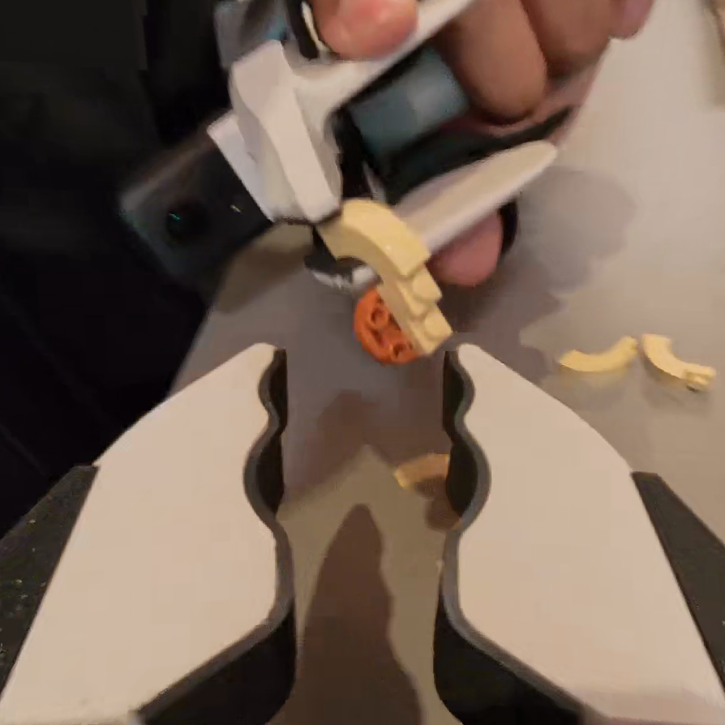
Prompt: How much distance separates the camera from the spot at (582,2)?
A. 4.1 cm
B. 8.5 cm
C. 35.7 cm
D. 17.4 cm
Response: D

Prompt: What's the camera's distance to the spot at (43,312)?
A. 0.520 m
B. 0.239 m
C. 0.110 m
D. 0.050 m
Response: B

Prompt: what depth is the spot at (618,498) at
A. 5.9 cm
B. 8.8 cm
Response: B

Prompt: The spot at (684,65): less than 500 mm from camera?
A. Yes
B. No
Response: A

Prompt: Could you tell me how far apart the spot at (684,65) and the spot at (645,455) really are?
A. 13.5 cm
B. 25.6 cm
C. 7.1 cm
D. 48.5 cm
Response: B

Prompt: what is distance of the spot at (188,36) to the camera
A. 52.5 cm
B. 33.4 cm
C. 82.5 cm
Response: B

